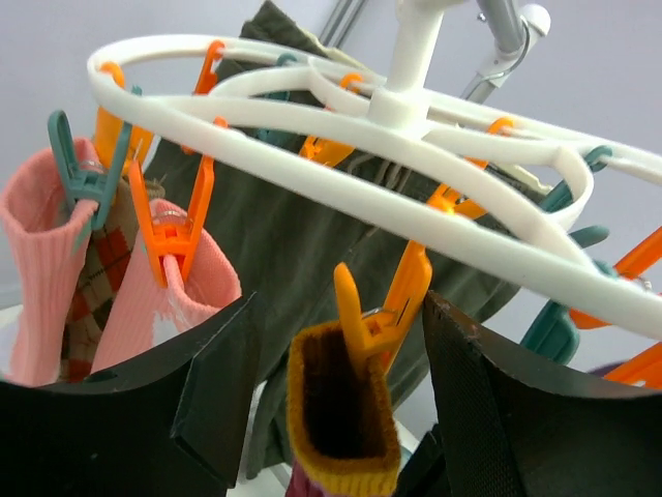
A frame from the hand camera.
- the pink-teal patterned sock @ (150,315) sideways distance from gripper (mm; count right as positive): -84
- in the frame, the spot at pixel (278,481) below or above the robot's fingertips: below
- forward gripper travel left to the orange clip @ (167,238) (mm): 27
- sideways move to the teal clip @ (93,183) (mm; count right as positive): -114
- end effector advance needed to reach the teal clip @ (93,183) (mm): 60
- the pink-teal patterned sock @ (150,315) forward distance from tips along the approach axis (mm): 11
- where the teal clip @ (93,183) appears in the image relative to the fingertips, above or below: above
